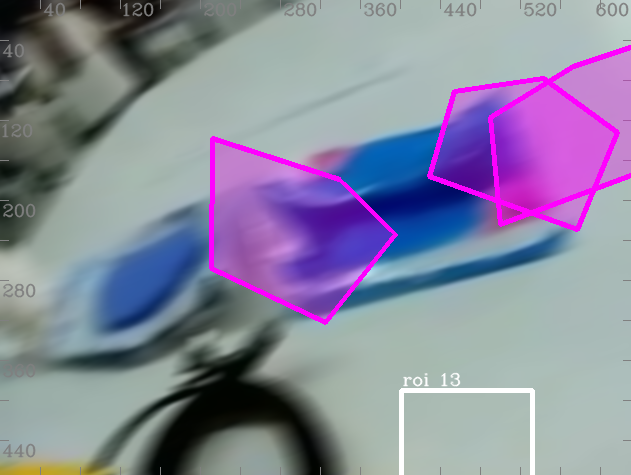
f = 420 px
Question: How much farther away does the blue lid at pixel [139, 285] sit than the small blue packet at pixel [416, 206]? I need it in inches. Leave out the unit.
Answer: 2.9

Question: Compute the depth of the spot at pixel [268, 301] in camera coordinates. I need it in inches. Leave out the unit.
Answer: 8.1

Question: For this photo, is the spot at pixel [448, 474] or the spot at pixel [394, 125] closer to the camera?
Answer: spot at pixel [448, 474]

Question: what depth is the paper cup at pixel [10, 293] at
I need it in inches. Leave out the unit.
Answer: 10.7

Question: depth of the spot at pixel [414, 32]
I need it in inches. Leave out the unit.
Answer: 14.1

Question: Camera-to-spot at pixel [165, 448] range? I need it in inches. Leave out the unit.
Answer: 6.0

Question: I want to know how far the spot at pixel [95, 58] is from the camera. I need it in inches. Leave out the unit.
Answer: 66.0

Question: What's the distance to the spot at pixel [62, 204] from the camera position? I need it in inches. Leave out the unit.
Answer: 26.3

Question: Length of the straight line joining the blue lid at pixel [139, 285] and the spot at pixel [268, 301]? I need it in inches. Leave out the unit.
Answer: 4.2

